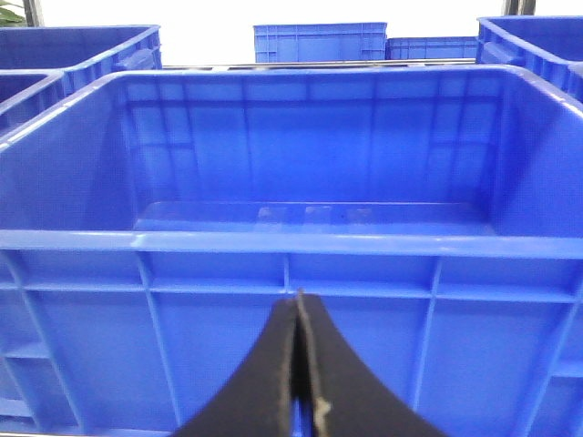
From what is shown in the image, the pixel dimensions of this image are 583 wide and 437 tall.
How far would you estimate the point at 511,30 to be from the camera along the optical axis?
2.325 feet

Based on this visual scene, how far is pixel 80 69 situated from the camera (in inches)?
19.63

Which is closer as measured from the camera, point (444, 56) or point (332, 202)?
point (332, 202)

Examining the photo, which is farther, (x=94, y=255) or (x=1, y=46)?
(x=1, y=46)

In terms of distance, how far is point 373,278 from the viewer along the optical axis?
207 millimetres

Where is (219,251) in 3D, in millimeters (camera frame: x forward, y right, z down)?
(197, -34, 19)

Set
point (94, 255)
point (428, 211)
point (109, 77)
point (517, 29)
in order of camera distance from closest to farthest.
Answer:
1. point (94, 255)
2. point (109, 77)
3. point (428, 211)
4. point (517, 29)

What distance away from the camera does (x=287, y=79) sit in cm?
45.9

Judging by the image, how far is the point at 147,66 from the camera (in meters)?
0.680

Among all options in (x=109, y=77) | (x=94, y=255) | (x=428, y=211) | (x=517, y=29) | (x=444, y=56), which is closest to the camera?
(x=94, y=255)

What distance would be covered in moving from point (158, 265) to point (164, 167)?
1.076 feet

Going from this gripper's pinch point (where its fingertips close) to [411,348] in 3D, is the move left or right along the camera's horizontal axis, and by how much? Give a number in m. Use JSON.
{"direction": "right", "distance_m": 0.058}

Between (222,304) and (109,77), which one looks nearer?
(222,304)

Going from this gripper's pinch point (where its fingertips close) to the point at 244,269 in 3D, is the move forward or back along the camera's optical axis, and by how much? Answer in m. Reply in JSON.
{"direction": "forward", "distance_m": 0.091}

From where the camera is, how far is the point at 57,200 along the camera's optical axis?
0.362 m

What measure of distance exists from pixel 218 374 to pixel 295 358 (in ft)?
0.561

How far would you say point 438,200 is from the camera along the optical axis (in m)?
0.516

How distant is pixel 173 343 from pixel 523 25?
72.6cm

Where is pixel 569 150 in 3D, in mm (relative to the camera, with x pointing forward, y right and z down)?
(340, 207, -44)

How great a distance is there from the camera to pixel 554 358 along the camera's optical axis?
218 millimetres

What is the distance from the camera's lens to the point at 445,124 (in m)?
0.472

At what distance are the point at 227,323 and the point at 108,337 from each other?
0.065m

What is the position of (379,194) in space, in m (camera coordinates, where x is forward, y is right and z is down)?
(0.516, 0.097, -0.017)

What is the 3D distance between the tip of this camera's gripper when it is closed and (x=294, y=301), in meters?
0.011

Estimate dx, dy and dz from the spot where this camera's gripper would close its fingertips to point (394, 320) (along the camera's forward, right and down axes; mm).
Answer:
(100, 48, 23)

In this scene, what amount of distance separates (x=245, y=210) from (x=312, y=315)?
1.385ft

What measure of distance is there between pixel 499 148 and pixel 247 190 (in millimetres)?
276
